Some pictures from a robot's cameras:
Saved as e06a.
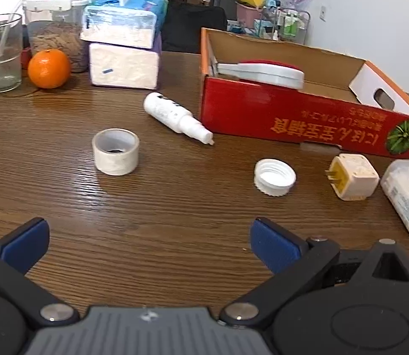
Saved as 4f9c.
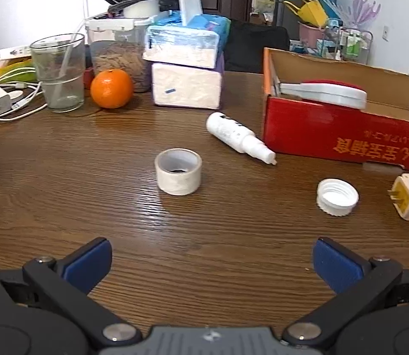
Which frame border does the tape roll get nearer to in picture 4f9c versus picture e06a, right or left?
right
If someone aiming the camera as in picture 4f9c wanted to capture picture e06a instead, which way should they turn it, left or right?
right
